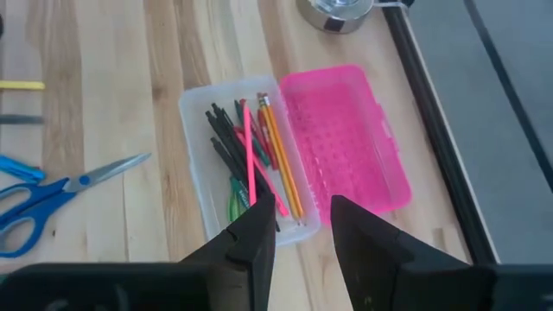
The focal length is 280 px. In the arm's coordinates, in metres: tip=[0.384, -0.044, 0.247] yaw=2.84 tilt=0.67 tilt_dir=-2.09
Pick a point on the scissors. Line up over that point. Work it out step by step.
Scissors: at (50, 195)
Where the gripper would land: (251, 232)
Error right in the image ≈ -0.235 m
Error up in the image ≈ 0.037 m
Image right, in the arm's axes = (cos(yaw), sin(yaw)) = (cos(2.84), sin(2.84)) = (-0.955, 0.297)
Image up, in the arm's axes = (-sin(yaw), cos(yaw)) = (-0.297, -0.955)
Move = error right × image right + error up × image up = -0.235 × (-0.955, 0.297) + 0.037 × (-0.297, -0.955) = (0.213, -0.105) m
New position = tip + move = (0.384, -0.044) + (0.213, -0.105) = (0.597, -0.149) m
Distance to move = √(0.213² + (-0.105)²) = 0.237 m
Lined up before the move (within 0.02 m)? 0.237 ≥ 0.02, so no
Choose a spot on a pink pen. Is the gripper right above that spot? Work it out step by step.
Pink pen: at (260, 168)
Where the gripper would land: (251, 232)
Error right in the image ≈ 0.008 m
Error up in the image ≈ 0.080 m
Image right, in the arm's axes = (cos(yaw), sin(yaw)) = (cos(2.84), sin(2.84)) = (-0.955, 0.297)
Image up, in the arm's axes = (-sin(yaw), cos(yaw)) = (-0.297, -0.955)
Move = error right × image right + error up × image up = 0.008 × (-0.955, 0.297) + 0.080 × (-0.297, -0.955) = (-0.031, -0.074) m
New position = tip + move = (0.384, -0.044) + (-0.031, -0.074) = (0.353, -0.118) m
Distance to move = √((-0.031)² + (-0.074)²) = 0.080 m
Lined up (within 0.02 m)? 0.080 ≥ 0.02, so no
